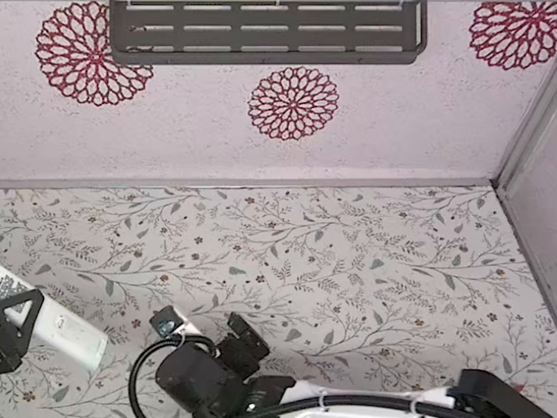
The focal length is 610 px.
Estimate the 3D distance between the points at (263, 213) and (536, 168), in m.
0.542
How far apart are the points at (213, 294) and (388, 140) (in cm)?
48.9
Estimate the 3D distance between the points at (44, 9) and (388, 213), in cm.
73.4
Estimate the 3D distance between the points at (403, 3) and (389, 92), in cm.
20.5
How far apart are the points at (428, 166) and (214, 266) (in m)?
0.516
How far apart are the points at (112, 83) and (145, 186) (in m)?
0.230
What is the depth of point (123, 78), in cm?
109.4
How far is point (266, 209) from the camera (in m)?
1.199
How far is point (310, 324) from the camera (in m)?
1.026
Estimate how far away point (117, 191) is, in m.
1.232
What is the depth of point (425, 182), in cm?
127.0
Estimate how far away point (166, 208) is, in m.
1.199
